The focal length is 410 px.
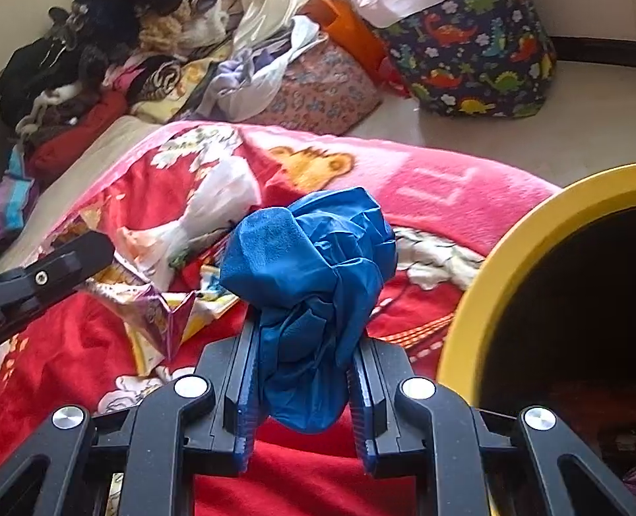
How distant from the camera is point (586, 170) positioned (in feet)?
2.780

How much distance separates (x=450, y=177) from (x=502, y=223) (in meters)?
0.065

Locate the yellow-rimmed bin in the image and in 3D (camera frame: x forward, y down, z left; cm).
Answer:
(630, 184), at (20.0, -4.0, -20.2)

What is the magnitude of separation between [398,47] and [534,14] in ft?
1.490

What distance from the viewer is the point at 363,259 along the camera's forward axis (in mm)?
106

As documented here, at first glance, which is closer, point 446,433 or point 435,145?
point 446,433

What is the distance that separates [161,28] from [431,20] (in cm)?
114.8

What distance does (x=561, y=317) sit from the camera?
229 mm

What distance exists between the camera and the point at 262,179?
0.420 metres

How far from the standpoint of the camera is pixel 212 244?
351 mm

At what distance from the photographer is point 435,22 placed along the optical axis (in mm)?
907

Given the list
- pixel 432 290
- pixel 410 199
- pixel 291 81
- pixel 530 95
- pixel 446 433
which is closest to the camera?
pixel 446 433

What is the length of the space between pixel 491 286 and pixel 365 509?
14.7 cm

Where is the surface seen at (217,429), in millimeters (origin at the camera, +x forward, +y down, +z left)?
(77, 36, 20)

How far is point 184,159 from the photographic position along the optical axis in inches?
23.19

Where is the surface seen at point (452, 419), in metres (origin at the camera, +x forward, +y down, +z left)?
(0.074, 0.033, -0.027)

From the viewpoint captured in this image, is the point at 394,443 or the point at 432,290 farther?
the point at 432,290

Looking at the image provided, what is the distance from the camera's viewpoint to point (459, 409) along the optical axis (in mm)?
76
